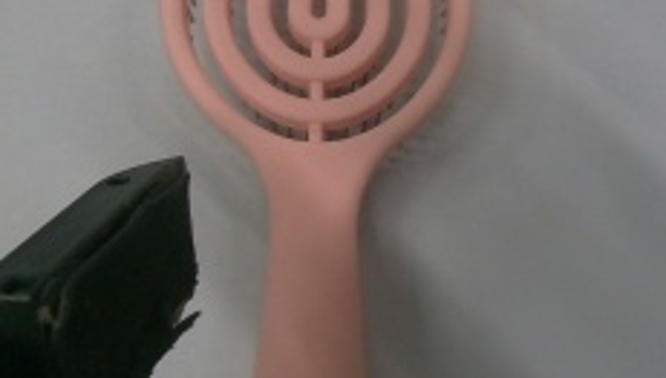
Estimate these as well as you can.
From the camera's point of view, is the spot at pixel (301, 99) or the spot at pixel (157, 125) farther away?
The more distant is the spot at pixel (157, 125).
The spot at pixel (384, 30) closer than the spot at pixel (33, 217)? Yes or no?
yes
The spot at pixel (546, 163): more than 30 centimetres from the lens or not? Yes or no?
no
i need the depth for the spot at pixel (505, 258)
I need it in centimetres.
Its depth is about 16.2 centimetres.
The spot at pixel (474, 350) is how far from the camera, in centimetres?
15.7 centimetres, roughly.
